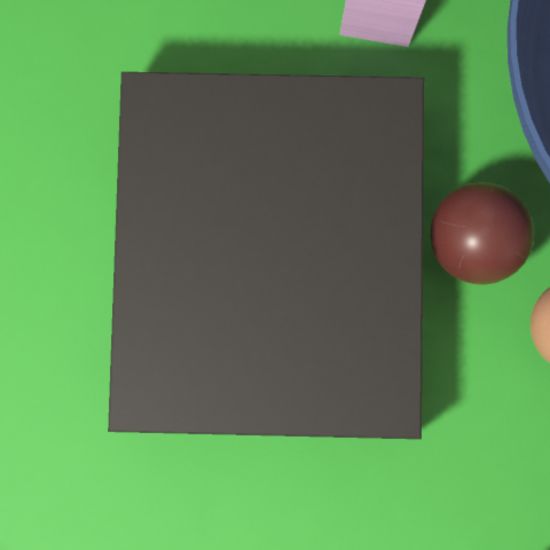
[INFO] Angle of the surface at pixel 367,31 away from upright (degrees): 0
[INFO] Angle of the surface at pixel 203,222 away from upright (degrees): 90
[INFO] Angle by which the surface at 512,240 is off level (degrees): 30
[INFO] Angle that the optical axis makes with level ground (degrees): 84
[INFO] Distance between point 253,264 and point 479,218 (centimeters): 9.2
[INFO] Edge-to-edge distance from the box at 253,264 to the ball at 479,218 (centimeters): 0.5
